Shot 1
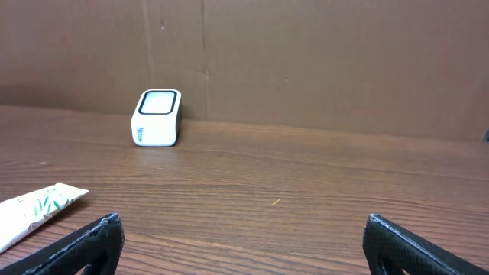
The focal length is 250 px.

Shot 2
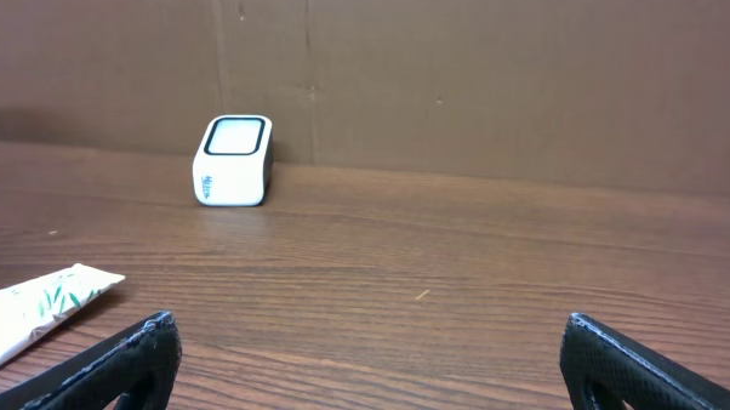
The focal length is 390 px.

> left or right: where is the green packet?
Left.
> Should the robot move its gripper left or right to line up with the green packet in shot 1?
Left.
